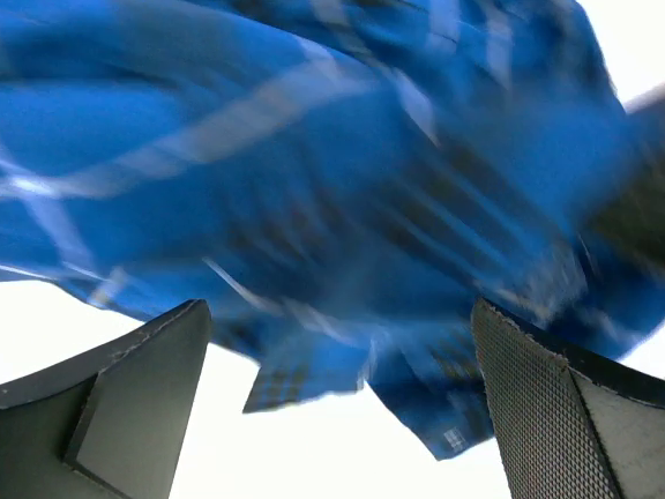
> Tell me the distance between the camera and the spot at pixel (29,412). Answer in a sentence.
The depth at the spot at pixel (29,412) is 2.6 inches.
> Estimate depth: the spot at pixel (343,461). Answer in a sentence.
Looking through the camera, the spot at pixel (343,461) is about 10.0 inches away.
> Need depth of the spot at pixel (509,367) from the camera. Answer in a sentence.
The camera's distance to the spot at pixel (509,367) comes out to 4.5 inches.
> Does the spot at pixel (161,473) appear deeper in the image than the spot at pixel (117,334)?
no
> So is the spot at pixel (657,491) further from the camera than 3.8 inches, would you say?
no
> So how far is the spot at pixel (29,412) from the spot at pixel (117,334)? Answer in a sentence.
Measured in 3D, the distance from the spot at pixel (29,412) to the spot at pixel (117,334) is 6.7 inches.
